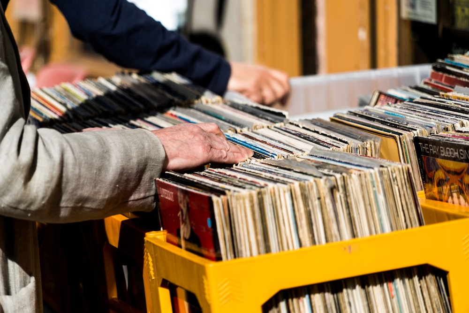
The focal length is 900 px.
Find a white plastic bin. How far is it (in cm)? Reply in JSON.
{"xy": [348, 87], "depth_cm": 251.4}
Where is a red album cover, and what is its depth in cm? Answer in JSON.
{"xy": [189, 219], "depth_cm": 137.2}
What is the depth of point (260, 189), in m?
1.34
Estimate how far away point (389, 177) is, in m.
1.36
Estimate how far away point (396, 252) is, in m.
1.35
